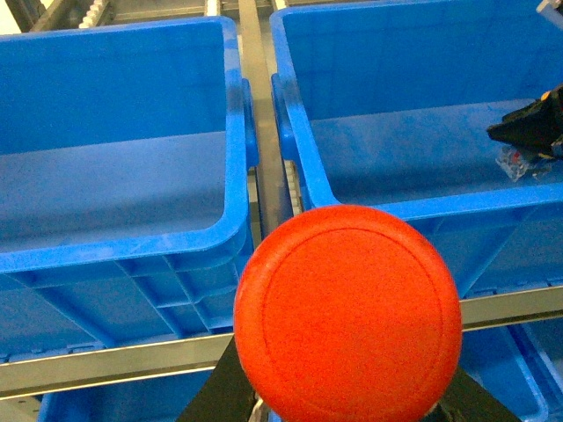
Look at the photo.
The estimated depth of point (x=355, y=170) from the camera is four hundred seventy-three millimetres.
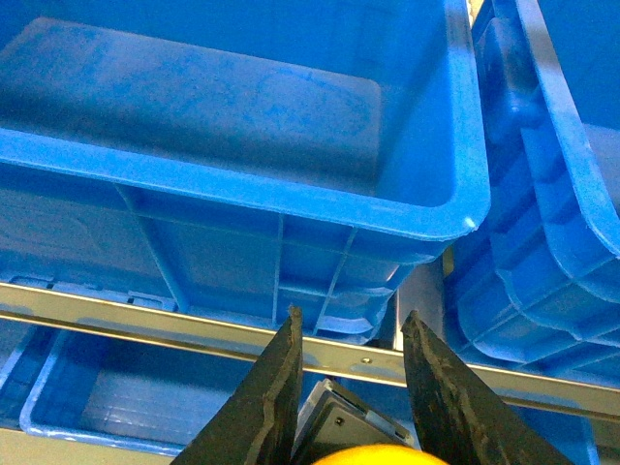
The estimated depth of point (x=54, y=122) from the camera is three hundred seventy millimetres.
